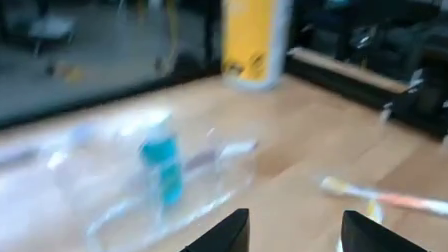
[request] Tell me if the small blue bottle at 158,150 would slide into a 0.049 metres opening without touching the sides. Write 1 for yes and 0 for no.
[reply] 1
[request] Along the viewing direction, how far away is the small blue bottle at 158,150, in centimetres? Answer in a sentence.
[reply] From the lens, the small blue bottle at 158,150 is about 29.3 centimetres away.
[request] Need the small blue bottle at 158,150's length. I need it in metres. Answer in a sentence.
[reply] The longest measurement of the small blue bottle at 158,150 is around 0.075 metres.
